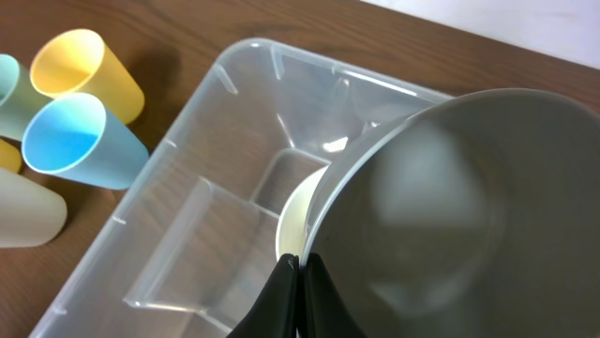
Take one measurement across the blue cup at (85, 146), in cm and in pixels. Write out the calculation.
True size ≈ 7.3 cm
Edge pixels: (77, 180), (97, 98)
Apparent size = √((97 - 77)² + (180 - 98)²) = 84 px
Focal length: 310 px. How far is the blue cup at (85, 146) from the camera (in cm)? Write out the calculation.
Depth = focal length × true size / apparent size = 310 × 7.3 / 84 = 26.9 cm
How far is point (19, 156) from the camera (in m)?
0.349
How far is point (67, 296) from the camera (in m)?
0.150
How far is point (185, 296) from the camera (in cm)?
23.4
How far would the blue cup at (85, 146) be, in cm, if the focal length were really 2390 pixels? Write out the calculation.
Depth = focal length × true size / apparent size = 2390 × 7.3 / 84 = 207.7 cm
